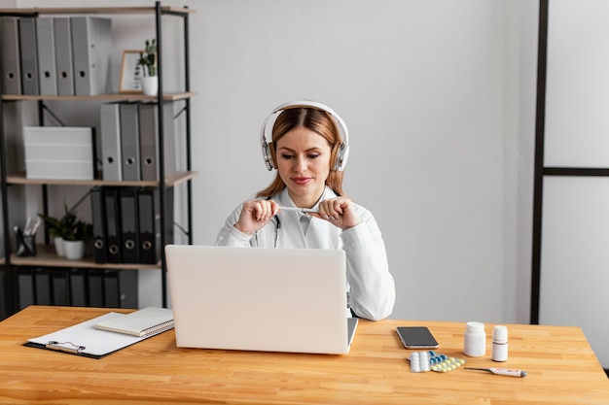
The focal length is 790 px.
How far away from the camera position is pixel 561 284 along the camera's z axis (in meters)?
3.54

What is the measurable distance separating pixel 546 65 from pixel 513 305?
1115 mm

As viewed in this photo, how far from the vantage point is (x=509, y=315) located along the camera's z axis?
3.71m

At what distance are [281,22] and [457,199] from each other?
3.79 ft

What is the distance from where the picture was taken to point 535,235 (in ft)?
11.6

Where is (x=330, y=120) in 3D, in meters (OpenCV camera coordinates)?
(0.08, -0.25, 2.40)

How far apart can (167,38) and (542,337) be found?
7.89 ft

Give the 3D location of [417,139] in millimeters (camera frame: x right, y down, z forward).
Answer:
(521, -291, 3639)

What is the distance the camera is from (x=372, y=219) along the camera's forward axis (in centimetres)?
242

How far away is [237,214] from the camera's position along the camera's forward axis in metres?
2.48

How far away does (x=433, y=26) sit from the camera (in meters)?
3.55

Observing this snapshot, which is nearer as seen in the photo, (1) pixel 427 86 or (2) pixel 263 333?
(2) pixel 263 333

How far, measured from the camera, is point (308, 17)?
3.63 metres

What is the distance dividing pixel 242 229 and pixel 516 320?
6.27 ft

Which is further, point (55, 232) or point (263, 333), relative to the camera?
point (55, 232)

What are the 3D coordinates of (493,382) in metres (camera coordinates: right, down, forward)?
(0.41, 0.39, 1.72)

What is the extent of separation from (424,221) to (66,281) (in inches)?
66.9

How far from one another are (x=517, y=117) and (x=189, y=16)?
5.20ft

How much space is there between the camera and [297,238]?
2.42 metres

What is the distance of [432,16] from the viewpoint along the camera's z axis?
140 inches
